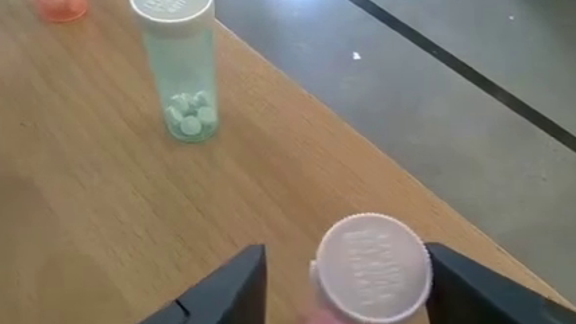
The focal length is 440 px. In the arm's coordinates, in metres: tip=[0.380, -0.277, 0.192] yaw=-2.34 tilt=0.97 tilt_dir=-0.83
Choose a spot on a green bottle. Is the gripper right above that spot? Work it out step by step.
Green bottle: pixel (177, 57)
Going straight down, the gripper lands at: (351, 260)
Error right in the image ≈ -0.055 m
Error up in the image ≈ 0.072 m
Image right, in the arm's axes = (cos(yaw), sin(yaw)) = (cos(-2.34), sin(-2.34)) = (-0.696, -0.718)
Image up, in the arm's axes = (-sin(yaw), cos(yaw)) = (0.718, -0.696)
Move = error right * image right + error up * image up = -0.055 * (-0.696, -0.718) + 0.072 * (0.718, -0.696) = (0.090, -0.011) m
Target = tip + move = (0.380, -0.277) + (0.090, -0.011) = (0.470, -0.288) m
Distance to move = sqrt(0.090^2 + (-0.011)^2) = 0.091 m
Lined up (within 0.02 m)? 0.091 >= 0.02, so no
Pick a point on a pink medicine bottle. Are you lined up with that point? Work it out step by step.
Pink medicine bottle: pixel (367, 292)
Going straight down, the gripper lands at: (351, 260)
Error right in the image ≈ 0.001 m
Error up in the image ≈ -0.013 m
Image right, in the arm's axes = (cos(yaw), sin(yaw)) = (cos(-2.34), sin(-2.34)) = (-0.696, -0.718)
Image up, in the arm's axes = (-sin(yaw), cos(yaw)) = (0.718, -0.696)
Move = error right * image right + error up * image up = 0.001 * (-0.696, -0.718) + (-0.013) * (0.718, -0.696) = (-0.010, 0.008) m
Target = tip + move = (0.380, -0.277) + (-0.010, 0.008) = (0.370, -0.269) m
Distance to move = sqrt((-0.010)^2 + 0.008^2) = 0.013 m
Lined up (within 0.02 m)? 0.013 < 0.02, so yes
